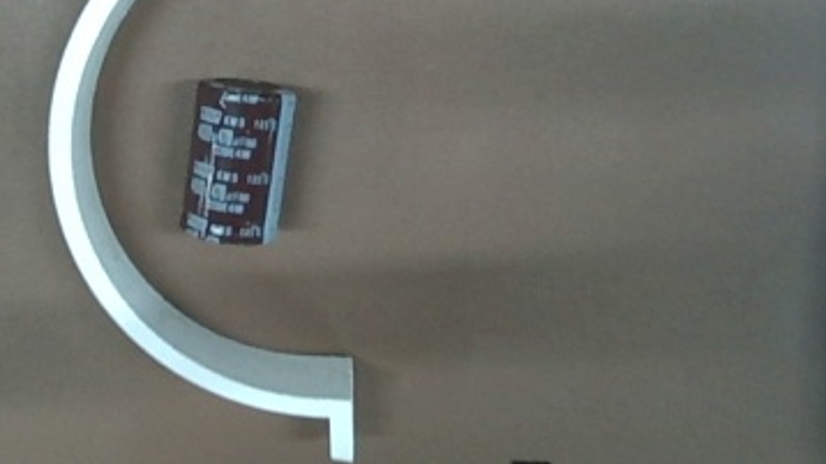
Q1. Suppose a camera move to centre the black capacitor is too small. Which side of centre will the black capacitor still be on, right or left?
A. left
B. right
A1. A

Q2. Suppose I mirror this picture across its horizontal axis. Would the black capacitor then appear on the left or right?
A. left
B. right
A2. A

